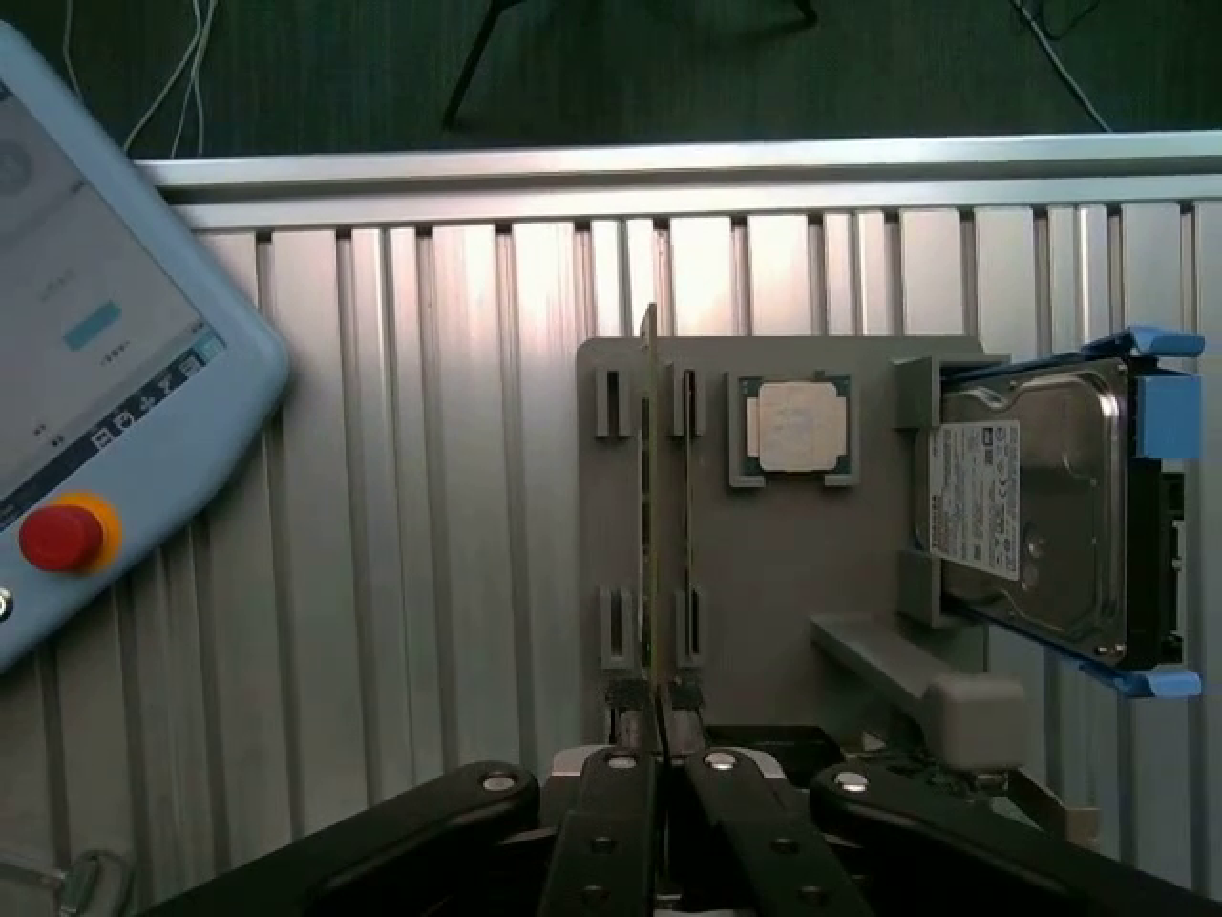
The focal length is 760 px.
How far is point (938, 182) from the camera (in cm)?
38.9
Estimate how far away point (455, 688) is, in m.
0.38
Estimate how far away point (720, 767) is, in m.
0.11
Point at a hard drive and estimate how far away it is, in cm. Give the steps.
Pixel: (1045, 516)
Edge pixels: (1048, 363), (1048, 642)
Apparent size = 642 - 363 = 279 px
Real size ~ 10.2 cm
Distance = focal length * real size / apparent size = 760 * 10.2 / 279 = 27.8 cm
